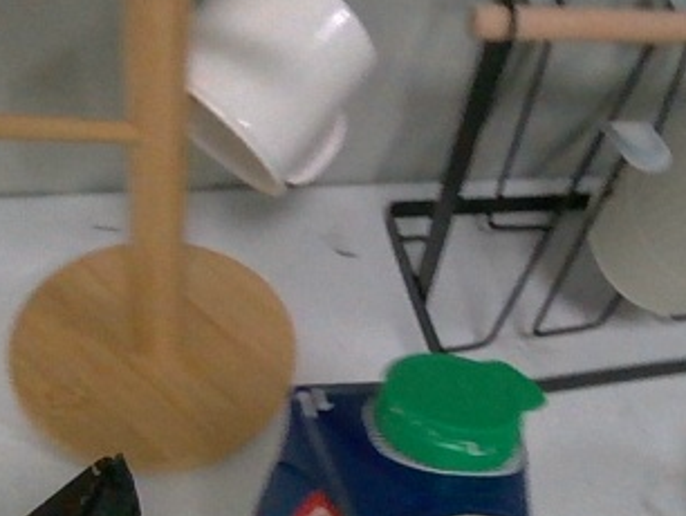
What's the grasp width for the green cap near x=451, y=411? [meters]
0.028
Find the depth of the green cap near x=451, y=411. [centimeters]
17.8
